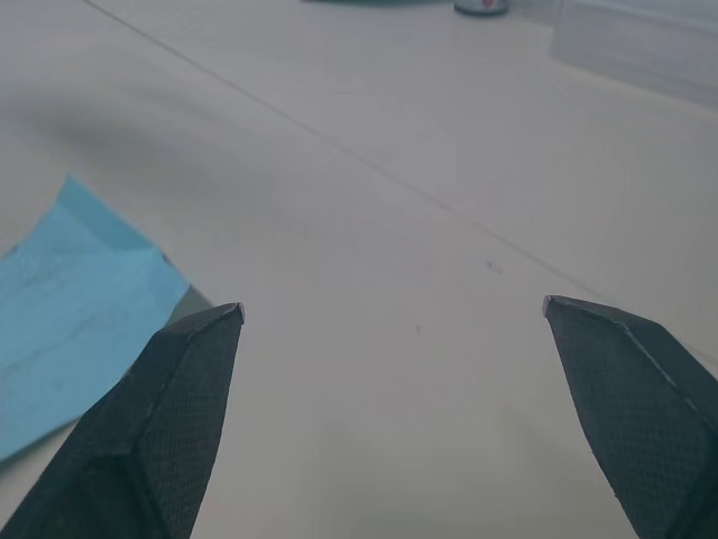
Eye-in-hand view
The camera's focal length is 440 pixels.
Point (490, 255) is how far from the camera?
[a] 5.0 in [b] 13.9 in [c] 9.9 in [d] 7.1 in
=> c
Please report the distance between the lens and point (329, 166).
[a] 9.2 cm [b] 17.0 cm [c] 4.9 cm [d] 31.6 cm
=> d
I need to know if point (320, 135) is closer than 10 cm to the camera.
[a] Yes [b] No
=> b
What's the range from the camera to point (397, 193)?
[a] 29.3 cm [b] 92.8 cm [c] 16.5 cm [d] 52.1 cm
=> a
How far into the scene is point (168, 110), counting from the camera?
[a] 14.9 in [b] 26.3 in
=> a
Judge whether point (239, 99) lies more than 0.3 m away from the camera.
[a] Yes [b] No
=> a
